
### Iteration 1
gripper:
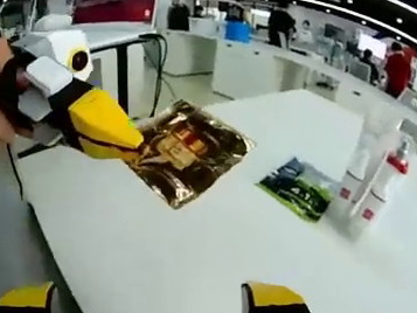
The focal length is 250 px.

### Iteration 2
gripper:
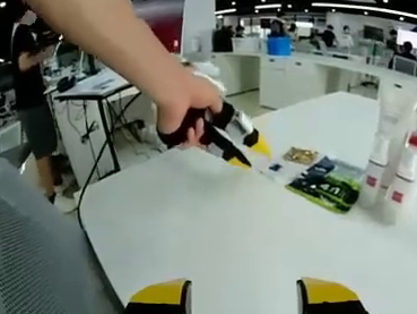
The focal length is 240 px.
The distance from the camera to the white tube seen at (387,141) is 254 mm.
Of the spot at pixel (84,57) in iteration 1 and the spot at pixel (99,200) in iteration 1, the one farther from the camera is the spot at pixel (99,200) in iteration 1.
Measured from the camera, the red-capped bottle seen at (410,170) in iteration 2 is 232 mm away.
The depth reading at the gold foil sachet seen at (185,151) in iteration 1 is 140 mm.
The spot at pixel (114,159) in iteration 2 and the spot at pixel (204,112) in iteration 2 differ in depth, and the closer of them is the spot at pixel (204,112) in iteration 2.
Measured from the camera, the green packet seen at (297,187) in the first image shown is 407 mm away.
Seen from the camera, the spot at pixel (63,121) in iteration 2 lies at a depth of 1512 mm.
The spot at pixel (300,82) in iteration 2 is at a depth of 2614 mm.
